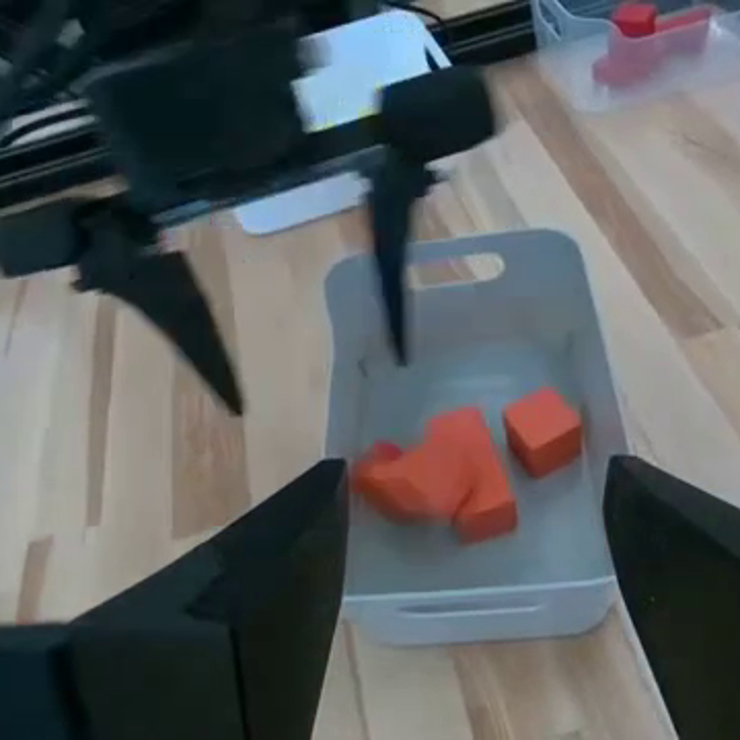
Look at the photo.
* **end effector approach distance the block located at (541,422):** 208 millimeters
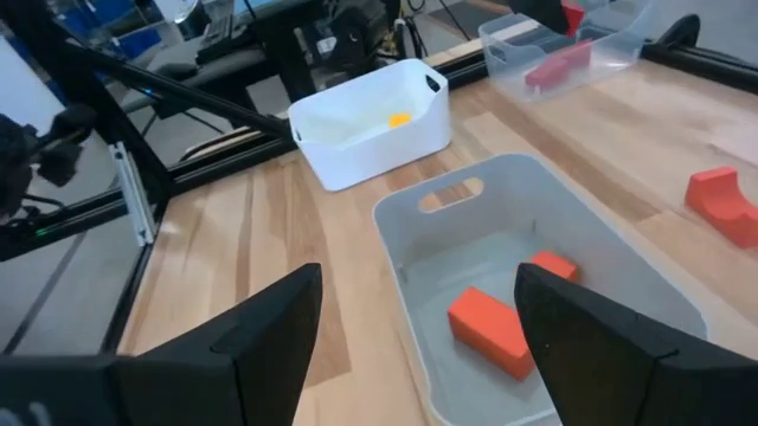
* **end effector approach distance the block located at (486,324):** 121 millimeters
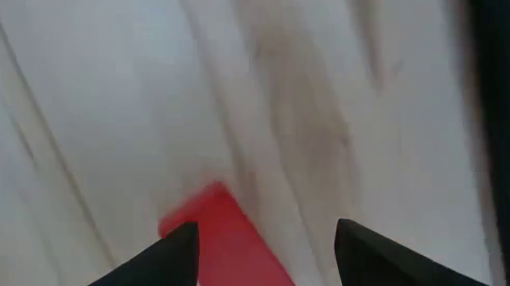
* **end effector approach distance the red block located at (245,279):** 12 millimeters
